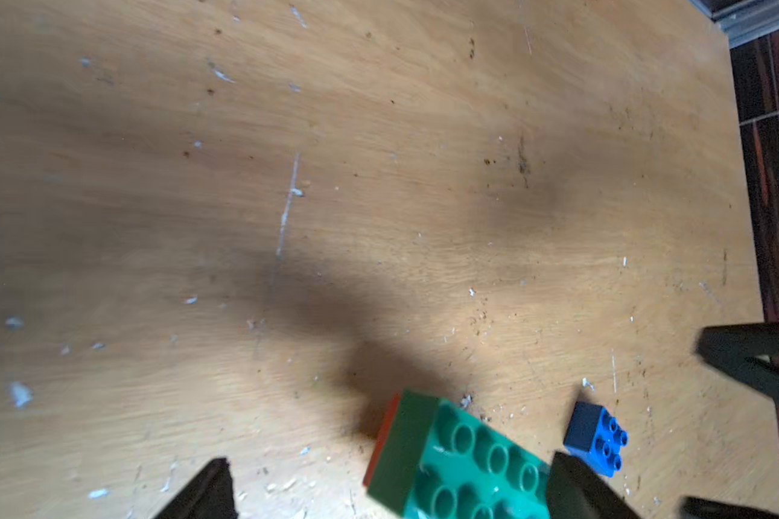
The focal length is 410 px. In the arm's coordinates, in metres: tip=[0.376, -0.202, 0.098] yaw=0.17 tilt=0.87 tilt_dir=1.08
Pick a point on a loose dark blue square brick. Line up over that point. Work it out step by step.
Loose dark blue square brick: at (597, 441)
Spot straight below the gripper: (257, 411)
Offset right in the image ≈ 0.220 m
Offset up in the image ≈ -0.038 m
Image right, in the arm's axes = (cos(yaw), sin(yaw)) = (cos(0.17), sin(0.17)) = (0.986, 0.169)
Image up, in the arm's axes = (-sin(yaw), cos(yaw)) = (-0.169, 0.986)
Move = offset right × image right + offset up × image up = 0.220 × (0.986, 0.169) + (-0.038) × (-0.169, 0.986) = (0.223, 0.000) m
Goal = tip + move = (0.376, -0.202) + (0.223, 0.000) = (0.599, -0.202) m
Distance to move = √(0.223² + 0.000²) = 0.223 m
Already lined up (within 0.02 m)? 0.223 ≥ 0.02, so no
